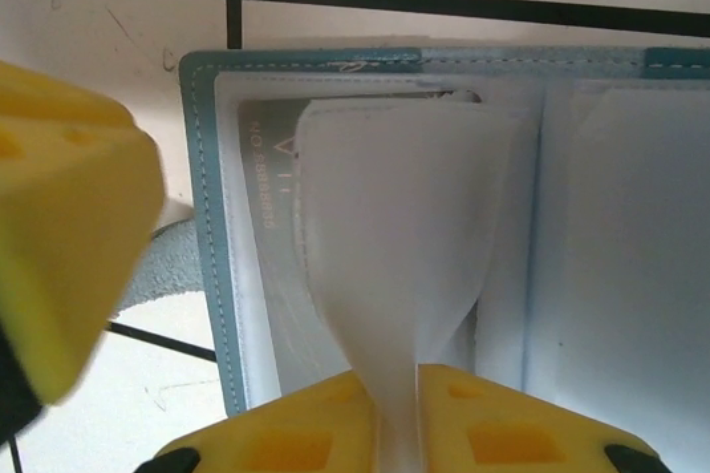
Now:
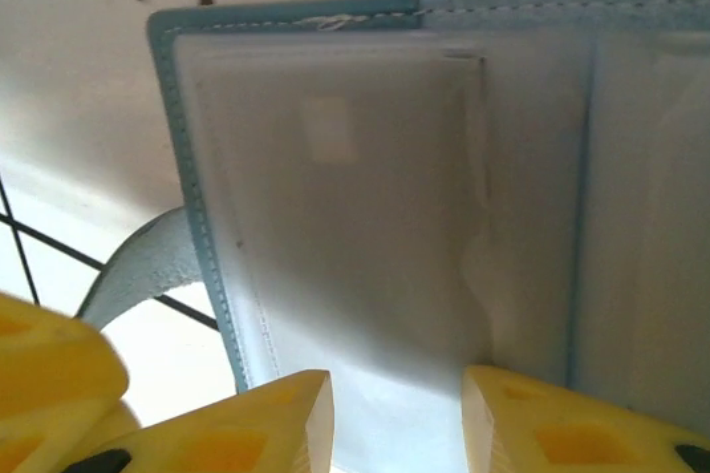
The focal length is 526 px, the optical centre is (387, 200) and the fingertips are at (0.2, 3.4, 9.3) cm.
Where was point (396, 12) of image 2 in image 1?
[403, 61]
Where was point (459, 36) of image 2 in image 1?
[450, 79]
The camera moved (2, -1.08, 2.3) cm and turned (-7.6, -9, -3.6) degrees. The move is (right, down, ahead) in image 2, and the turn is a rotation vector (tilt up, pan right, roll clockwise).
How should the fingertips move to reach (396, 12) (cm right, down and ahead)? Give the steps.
Same point in image 1: (403, 61)
Lens distortion: small
With the camera's turn undone = (403, 61) rotated by (7.6, 9, 3.6) degrees = (501, -16)
Disparity in x = 501 - 396 = 105 px
Pixels from centre = 501 - 387 = 114 px
Depth = (focal length * move right - pixels from centre * move ahead) / disparity = (526 * 2 - 114 * 2.3) / 105 = (1052 - 262.2) / 105 = 789.8 / 105 = 7.5 cm
Right of the camera = (x - centre x) * depth / focal length = (396 - 387) * 7.5 / 526 = 0.1 cm
Down from the camera = (y - centre y) * depth / focal length = (12 - 200) * 7.5 / 526 = -2.7 cm
Offset = (right, down, depth) - fingertips = (0.1, -2.7, 7.5) - (0.2, 3.4, 9.3) = (-0.1, -6.1, -1.8) cm
Between the fingers? no
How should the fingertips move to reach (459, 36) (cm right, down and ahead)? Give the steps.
Same point in image 1: (450, 79)
Lens distortion: small
With the camera's turn undone = (450, 79) rotated by (7.6, 9, 3.6) degrees = (551, 4)
Disparity in x = 551 - 459 = 92 px
Pixels from centre = 551 - 387 = 164 px
Depth = (focal length * move right - pixels from centre * move ahead) / disparity = (526 * 2 - 164 * 2.3) / 92 = (1052 - 377.2) / 92 = 674.8 / 92 = 7.3 cm
Right of the camera = (x - centre x) * depth / focal length = (459 - 387) * 7.3 / 526 = 1.0 cm
Down from the camera = (y - centre y) * depth / focal length = (36 - 200) * 7.3 / 526 = -2.3 cm
Offset = (right, down, depth) - fingertips = (1.0, -2.3, 7.3) - (0.2, 3.4, 9.3) = (0.8, -5.7, -2.0) cm
Between the fingers? no
